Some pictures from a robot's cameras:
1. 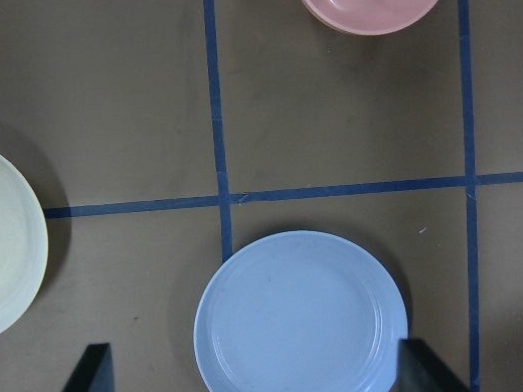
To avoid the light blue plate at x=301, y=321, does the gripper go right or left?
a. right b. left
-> b
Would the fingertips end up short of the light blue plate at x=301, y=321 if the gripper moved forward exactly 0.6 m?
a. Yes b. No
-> b
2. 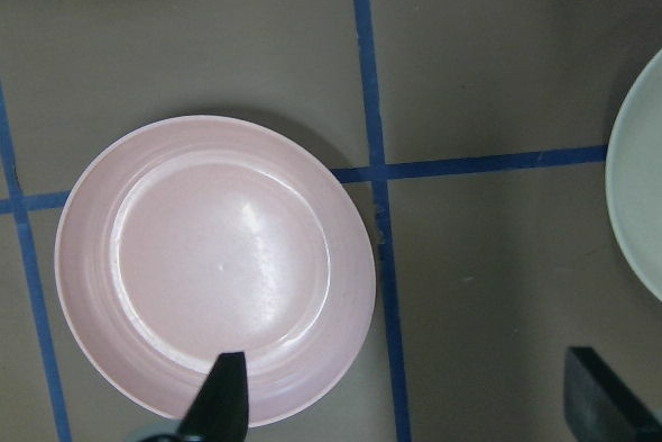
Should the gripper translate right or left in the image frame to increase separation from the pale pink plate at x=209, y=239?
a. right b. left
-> a
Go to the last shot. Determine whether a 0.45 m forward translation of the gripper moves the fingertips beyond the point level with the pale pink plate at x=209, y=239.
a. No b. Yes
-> b
